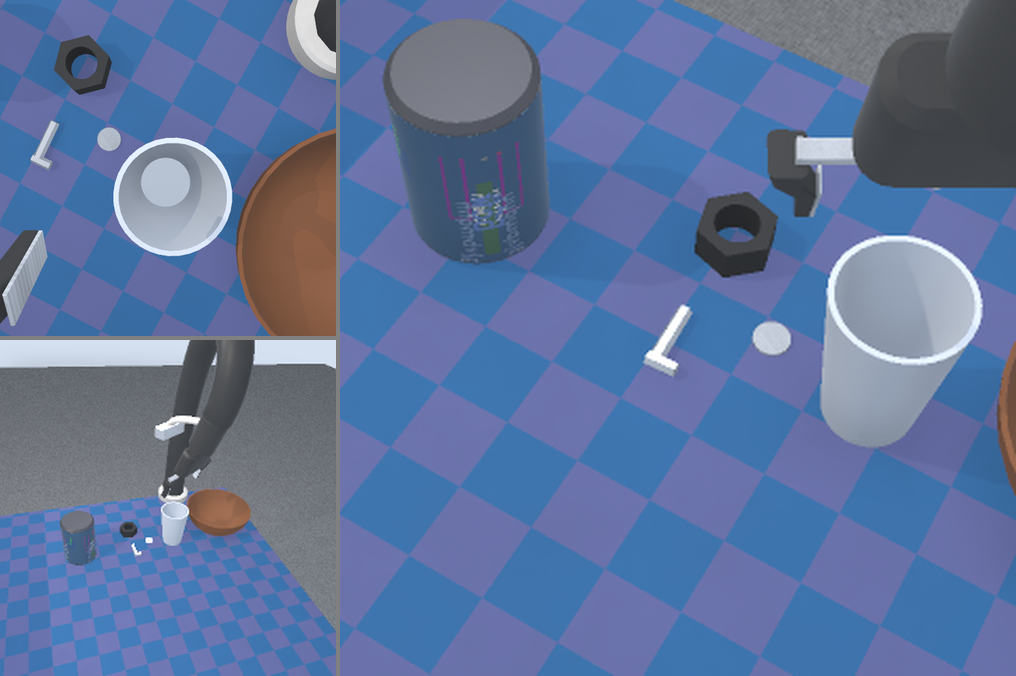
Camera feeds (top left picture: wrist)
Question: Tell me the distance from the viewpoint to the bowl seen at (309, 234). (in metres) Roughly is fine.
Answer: 0.29 metres, roughly.

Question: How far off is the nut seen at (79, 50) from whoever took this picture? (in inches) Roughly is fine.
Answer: Roughly 11 inches.

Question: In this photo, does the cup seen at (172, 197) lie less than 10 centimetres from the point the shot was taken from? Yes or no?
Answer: No

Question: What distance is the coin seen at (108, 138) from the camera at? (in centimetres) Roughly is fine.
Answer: It's roughly 28 centimetres from the lens.

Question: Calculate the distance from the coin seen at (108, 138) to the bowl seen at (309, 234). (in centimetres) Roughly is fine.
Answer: Estimated: 19 centimetres.

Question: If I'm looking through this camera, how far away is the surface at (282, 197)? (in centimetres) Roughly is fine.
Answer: About 29 centimetres from the camera.

